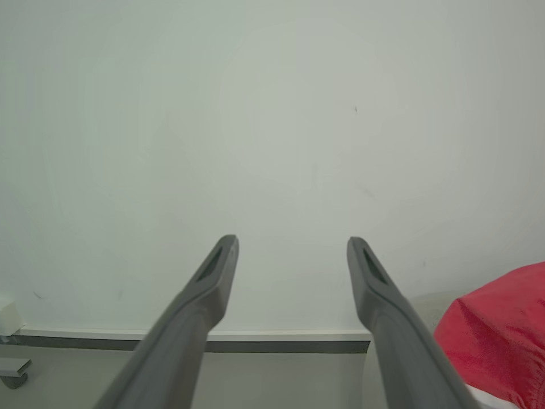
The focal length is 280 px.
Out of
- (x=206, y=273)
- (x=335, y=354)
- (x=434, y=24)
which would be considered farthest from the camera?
(x=335, y=354)

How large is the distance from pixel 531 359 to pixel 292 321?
1.873 ft

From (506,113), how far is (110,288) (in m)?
0.990

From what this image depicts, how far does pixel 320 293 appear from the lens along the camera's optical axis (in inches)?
25.87

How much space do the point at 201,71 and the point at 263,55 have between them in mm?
124

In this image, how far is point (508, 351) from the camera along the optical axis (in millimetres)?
194

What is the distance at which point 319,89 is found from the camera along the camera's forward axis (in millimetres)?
535

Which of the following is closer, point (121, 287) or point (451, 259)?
point (451, 259)

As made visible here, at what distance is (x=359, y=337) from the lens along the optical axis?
2.170 ft

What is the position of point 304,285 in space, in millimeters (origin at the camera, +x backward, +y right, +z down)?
(-658, 75, 198)

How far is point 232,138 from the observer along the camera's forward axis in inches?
23.21

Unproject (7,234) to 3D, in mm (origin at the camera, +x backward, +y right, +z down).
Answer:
(-755, -699, 79)

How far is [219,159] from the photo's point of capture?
0.606m

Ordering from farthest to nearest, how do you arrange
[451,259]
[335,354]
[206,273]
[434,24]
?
1. [335,354]
2. [451,259]
3. [434,24]
4. [206,273]

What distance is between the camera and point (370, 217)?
58.4cm

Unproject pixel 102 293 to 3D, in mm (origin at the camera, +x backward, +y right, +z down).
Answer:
(-760, -460, 241)

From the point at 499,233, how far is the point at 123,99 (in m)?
0.840

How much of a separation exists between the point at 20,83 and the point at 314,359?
930mm

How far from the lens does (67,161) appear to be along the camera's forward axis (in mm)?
666

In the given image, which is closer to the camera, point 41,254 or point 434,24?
point 434,24

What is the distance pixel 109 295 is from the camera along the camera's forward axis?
2.490 ft

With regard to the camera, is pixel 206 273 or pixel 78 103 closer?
pixel 206 273

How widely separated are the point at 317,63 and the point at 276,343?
0.665 m
